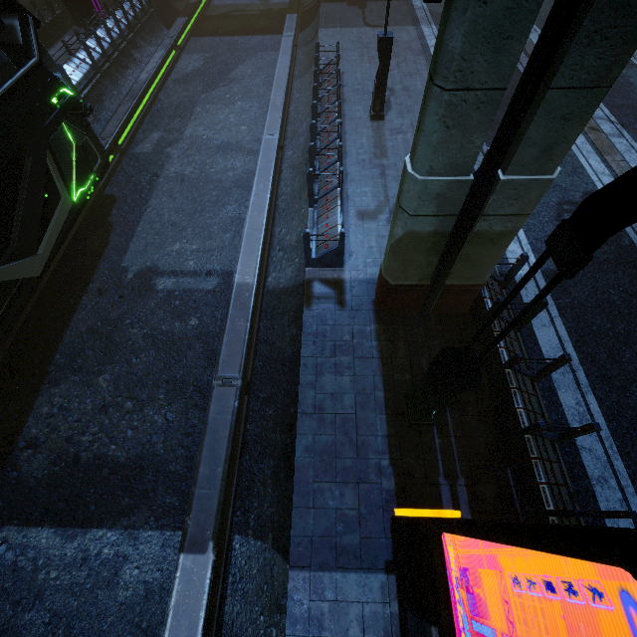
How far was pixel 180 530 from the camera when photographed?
21.2 ft

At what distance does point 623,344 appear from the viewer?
7.11 m

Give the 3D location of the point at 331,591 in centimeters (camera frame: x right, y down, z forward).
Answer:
(21, 435, 507)

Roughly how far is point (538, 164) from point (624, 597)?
6.69 metres

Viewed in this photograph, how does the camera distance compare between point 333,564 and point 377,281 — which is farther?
point 377,281

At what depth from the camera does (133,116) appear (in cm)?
1442

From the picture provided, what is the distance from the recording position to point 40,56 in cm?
821

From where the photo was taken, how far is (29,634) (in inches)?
225

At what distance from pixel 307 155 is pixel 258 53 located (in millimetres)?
11458

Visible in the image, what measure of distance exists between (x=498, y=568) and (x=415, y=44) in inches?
803

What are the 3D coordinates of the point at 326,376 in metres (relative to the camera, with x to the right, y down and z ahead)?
(0.18, 1.27, 6.93)

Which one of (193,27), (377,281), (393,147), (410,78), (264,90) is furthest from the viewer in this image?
(193,27)

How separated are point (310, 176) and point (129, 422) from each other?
777 cm

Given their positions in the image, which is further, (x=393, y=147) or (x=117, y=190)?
(x=117, y=190)

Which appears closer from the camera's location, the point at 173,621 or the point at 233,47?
the point at 173,621

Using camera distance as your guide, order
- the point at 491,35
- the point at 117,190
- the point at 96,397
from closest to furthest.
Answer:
the point at 491,35 → the point at 96,397 → the point at 117,190

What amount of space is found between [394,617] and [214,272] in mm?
9023

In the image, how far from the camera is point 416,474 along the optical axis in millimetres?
5898

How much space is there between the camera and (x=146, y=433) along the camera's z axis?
7.48 m

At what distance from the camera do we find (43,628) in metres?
5.77

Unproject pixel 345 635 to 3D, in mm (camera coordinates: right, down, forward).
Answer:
(413, 4782, 4805)

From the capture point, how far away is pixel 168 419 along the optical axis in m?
7.63

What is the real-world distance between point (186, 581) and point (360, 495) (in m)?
3.32
